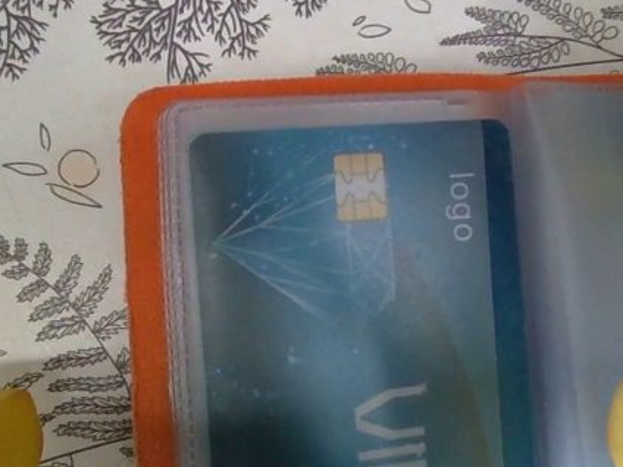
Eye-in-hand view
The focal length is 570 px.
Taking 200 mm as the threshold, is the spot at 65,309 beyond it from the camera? no
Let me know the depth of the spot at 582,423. roughly 102 mm
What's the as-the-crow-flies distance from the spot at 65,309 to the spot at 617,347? roughly 100 mm
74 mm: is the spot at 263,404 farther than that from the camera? yes
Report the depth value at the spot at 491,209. roughly 101 mm
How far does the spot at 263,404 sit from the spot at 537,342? roughly 50 mm
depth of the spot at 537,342 roughly 103 mm
